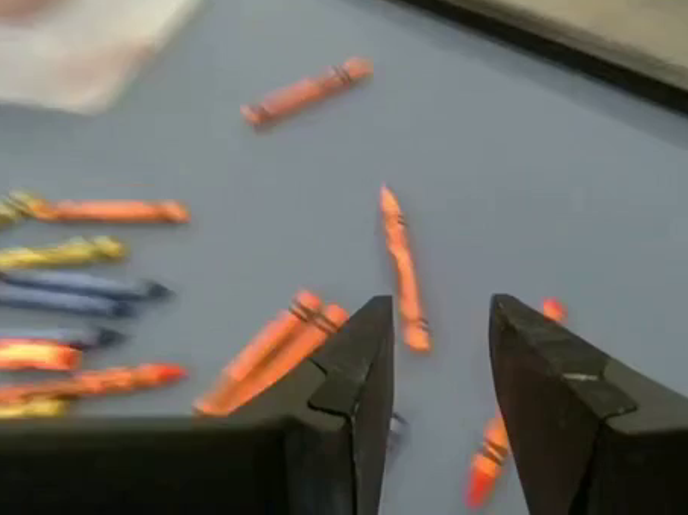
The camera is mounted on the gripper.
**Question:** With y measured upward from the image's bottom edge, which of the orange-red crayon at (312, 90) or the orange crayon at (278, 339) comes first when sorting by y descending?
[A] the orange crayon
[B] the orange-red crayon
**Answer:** [B] the orange-red crayon

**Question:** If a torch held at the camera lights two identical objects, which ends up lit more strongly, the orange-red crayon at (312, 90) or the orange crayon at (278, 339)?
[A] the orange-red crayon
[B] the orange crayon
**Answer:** [B] the orange crayon

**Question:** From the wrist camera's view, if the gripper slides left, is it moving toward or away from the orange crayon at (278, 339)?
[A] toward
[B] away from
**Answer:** [A] toward

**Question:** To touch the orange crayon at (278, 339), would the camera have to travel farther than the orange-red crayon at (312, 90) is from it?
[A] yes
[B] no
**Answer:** [B] no

